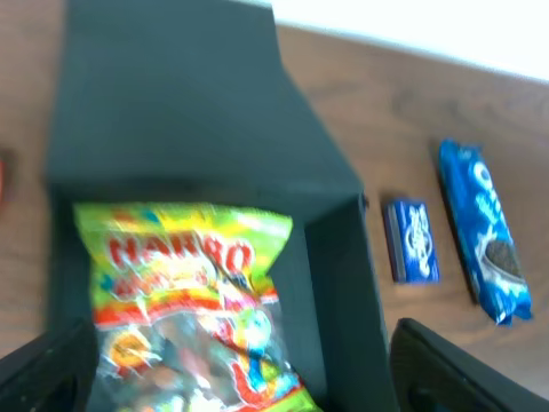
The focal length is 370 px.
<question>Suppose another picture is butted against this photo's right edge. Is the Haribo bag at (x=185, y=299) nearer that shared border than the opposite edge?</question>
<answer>no</answer>
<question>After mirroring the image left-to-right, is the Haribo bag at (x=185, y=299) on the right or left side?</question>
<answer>right</answer>
